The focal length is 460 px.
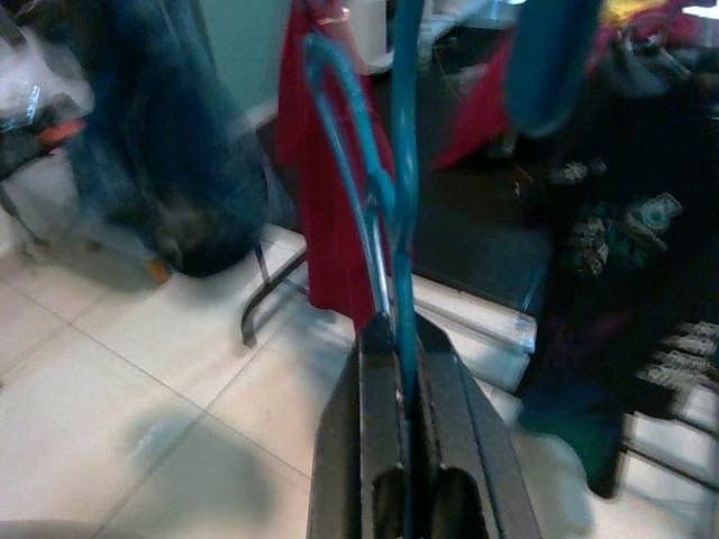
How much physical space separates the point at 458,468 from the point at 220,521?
94.4cm

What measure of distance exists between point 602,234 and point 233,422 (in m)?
0.825

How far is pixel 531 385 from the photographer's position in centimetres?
71.6

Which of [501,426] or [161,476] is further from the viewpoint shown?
[161,476]

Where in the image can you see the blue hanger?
(389, 201)

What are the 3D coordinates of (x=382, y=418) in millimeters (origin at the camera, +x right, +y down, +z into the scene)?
(3, 24, 69)

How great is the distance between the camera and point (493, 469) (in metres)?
0.066

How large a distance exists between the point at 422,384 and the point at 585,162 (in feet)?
1.819

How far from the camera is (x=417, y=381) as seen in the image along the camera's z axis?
7.8 cm

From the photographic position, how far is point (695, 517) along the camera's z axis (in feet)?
2.602

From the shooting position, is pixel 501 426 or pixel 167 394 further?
pixel 167 394

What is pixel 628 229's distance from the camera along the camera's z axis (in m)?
0.496

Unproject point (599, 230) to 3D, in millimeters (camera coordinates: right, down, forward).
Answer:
(278, -36, 530)

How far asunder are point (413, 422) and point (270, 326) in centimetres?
115.9

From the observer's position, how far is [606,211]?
0.522 meters

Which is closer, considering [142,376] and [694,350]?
[694,350]

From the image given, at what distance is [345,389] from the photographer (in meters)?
0.076

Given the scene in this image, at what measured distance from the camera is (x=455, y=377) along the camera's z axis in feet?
0.259
